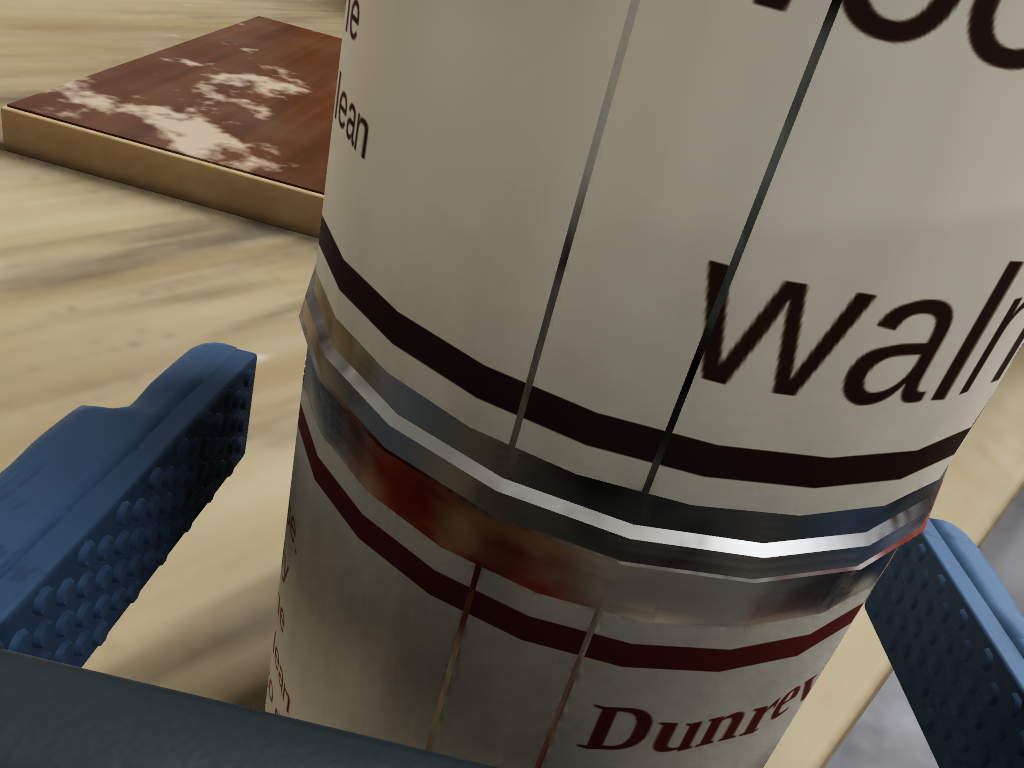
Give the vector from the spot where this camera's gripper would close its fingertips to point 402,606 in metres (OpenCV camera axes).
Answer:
(-0.023, 0.009, -0.049)

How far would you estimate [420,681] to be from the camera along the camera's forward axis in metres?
0.105

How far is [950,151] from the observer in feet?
0.218

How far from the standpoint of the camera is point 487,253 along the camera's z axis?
7.8 cm

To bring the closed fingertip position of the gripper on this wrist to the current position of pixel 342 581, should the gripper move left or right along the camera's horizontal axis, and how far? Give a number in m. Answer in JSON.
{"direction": "left", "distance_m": 0.031}

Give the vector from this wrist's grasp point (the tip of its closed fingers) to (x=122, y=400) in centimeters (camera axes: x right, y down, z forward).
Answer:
(-12.2, -1.2, 10.5)

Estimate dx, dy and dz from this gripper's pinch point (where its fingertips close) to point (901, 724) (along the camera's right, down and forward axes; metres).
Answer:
(0.600, 0.516, 1.238)

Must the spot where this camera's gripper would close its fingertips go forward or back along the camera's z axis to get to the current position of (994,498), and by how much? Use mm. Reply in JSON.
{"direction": "forward", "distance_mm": 167}

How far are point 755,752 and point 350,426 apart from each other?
6.9 cm

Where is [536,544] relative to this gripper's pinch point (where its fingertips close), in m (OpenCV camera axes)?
(-0.008, -0.001, -0.063)

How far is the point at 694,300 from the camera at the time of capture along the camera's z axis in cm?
7.3

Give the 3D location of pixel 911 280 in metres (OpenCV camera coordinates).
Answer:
(0.033, -0.008, 0.072)

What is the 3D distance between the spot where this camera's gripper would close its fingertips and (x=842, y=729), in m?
0.115

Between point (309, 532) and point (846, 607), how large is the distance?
2.62 inches

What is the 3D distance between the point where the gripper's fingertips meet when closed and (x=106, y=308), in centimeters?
20.7

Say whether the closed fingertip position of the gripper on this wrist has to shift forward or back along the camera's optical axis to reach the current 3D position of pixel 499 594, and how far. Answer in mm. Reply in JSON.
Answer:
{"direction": "back", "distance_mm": 57}

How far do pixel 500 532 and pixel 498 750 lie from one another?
0.033m

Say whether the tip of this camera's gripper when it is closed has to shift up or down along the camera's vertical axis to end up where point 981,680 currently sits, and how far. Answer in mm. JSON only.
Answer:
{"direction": "down", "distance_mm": 23}

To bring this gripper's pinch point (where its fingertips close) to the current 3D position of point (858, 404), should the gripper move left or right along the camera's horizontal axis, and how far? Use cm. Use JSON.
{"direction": "right", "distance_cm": 2.1}

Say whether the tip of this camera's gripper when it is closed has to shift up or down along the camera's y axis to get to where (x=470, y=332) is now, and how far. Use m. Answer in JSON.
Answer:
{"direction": "up", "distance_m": 0.022}
